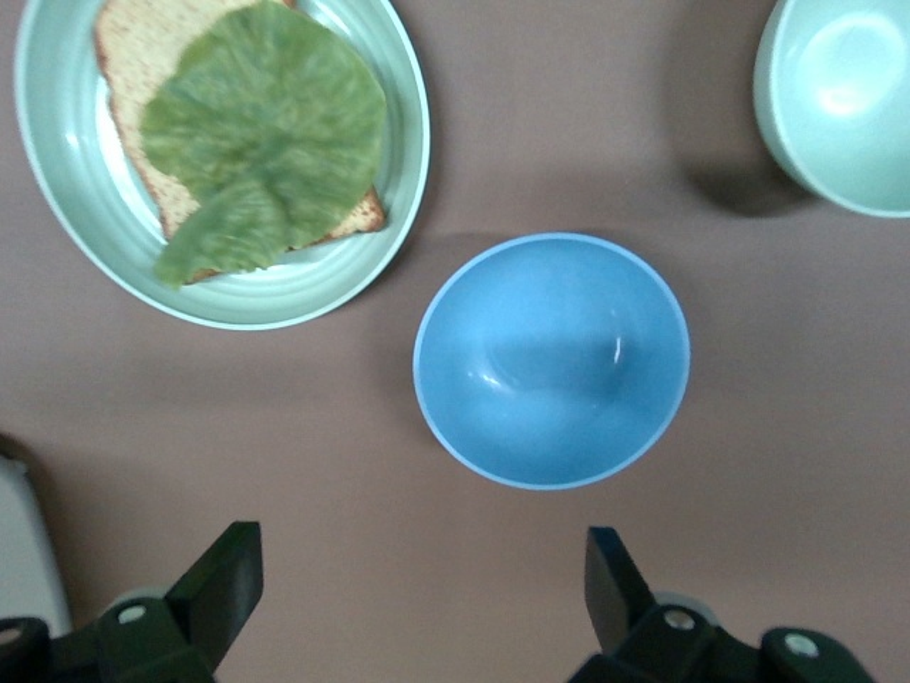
the green plate at column 90, row 184 horizontal offset from tool tip (cm; positive means right) = -18.3
the blue bowl at column 550, row 349 distance (gripper tips) (cm) = 18.0
gripper-frame vertical shift to the green plate at column 90, row 184 (cm; count down as positive) = -13.6
distance from camera to the green plate at column 90, row 184 (cm) = 28.5
